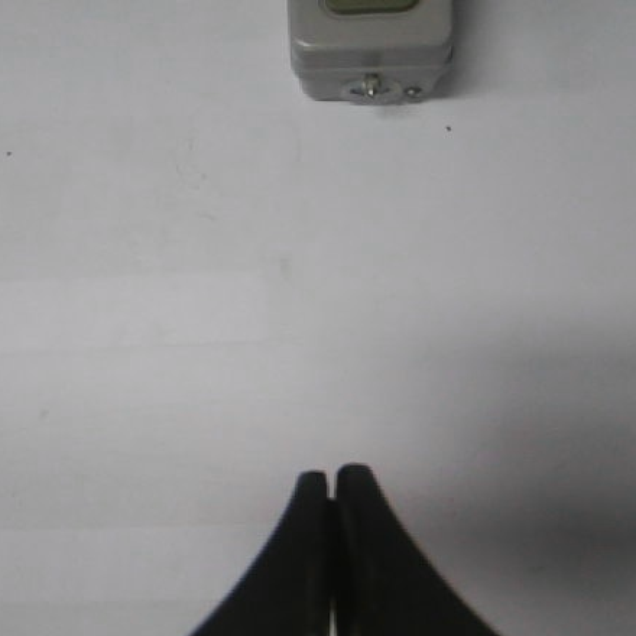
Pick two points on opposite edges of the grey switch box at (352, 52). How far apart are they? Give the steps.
Actual span: about 5.7 cm
Opposite edges: (291, 52), (451, 52)
Span in pixels = 451 - 291 = 160 px
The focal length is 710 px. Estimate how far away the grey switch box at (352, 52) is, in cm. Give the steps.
Distance = focal length * actual span / span in pixels = 710 * 5.7 / 160 = 25.3 cm
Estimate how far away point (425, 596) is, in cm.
7.7
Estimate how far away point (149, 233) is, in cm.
29.7
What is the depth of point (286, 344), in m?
0.294
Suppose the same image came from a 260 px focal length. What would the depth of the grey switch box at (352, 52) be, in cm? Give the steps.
Distance = focal length * actual span / span in pixels = 260 * 5.7 / 160 = 9.3 cm
